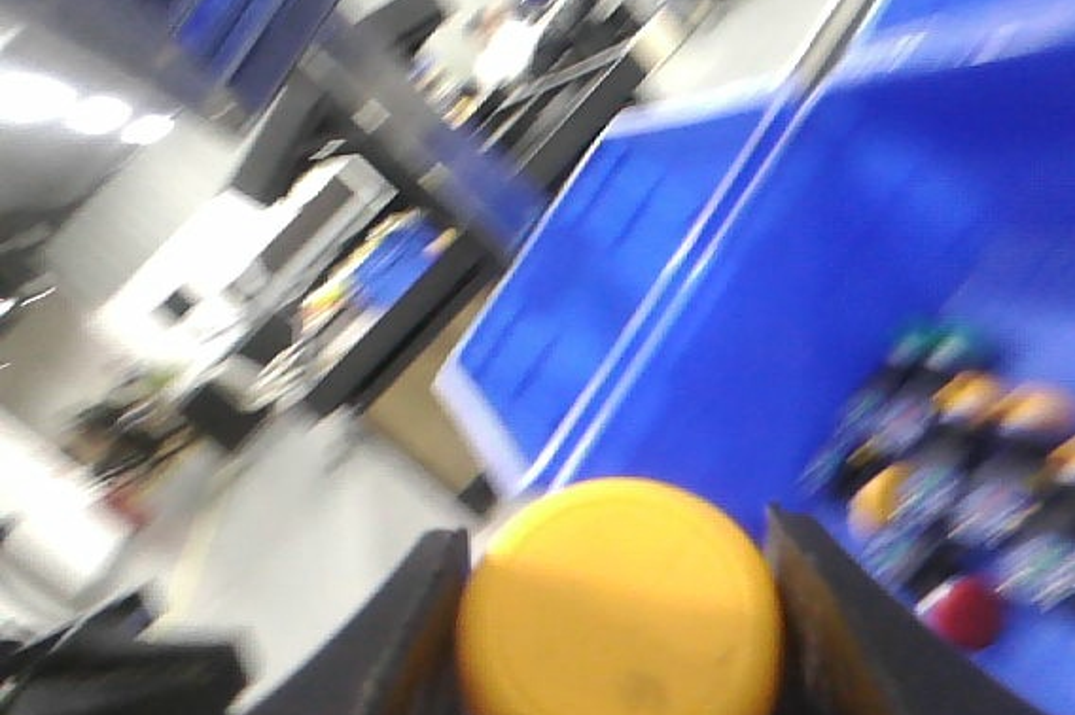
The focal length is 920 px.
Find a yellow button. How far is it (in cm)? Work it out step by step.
Location: (619, 623)
Edge pixels: (458, 644), (780, 644)
Span in pixels = 780 - 458 = 322 px
Actual span: about 3.4 cm
Distance = focal length * actual span / span in pixels = 920 * 3.4 / 322 = 9.7 cm
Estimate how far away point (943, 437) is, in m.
0.514
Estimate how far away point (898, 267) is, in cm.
61.2
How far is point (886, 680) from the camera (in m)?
0.078
